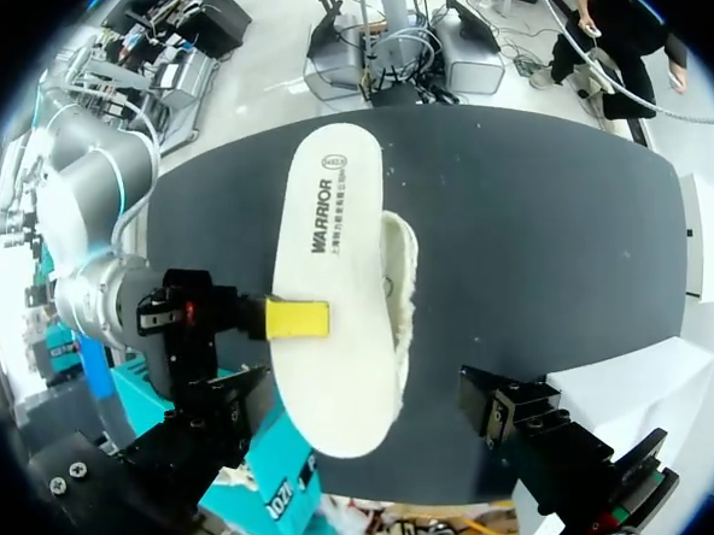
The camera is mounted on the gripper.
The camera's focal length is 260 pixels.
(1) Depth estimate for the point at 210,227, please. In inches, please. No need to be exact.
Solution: The camera is 15 inches from the point at 210,227.
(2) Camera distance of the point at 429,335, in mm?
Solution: About 305 millimeters from the camera.
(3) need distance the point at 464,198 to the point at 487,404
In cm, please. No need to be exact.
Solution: The distance is about 27 centimeters.
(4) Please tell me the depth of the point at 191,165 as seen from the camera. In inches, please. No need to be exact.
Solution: It's roughly 16 inches from the lens.
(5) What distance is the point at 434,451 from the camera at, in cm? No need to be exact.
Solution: About 31 centimeters.
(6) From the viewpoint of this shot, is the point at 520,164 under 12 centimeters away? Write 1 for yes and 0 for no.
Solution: 0
